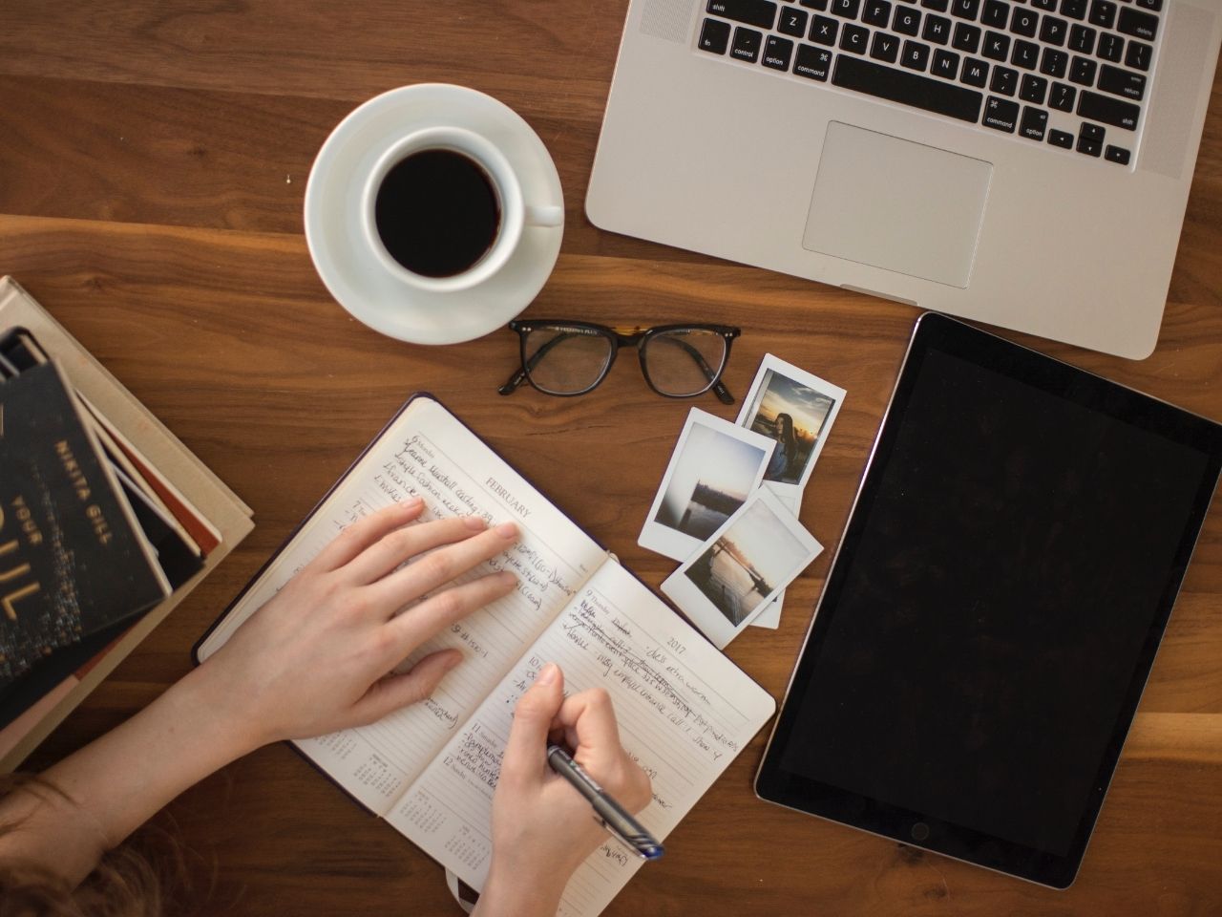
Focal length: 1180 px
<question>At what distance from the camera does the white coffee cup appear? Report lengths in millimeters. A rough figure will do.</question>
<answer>The white coffee cup lies at roughly 652 mm from the camera.</answer>
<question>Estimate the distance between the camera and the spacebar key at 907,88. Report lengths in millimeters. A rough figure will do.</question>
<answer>The spacebar key at 907,88 sits 725 mm from the camera.</answer>
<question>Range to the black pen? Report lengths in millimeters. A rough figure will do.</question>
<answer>The black pen sits 683 mm from the camera.</answer>
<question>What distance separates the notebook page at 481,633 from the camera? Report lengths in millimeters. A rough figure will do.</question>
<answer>Judging by eye, the notebook page at 481,633 is 738 mm from the camera.</answer>
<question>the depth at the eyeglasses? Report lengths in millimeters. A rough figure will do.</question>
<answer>The z-distance from the camera to the eyeglasses is 738 mm.</answer>
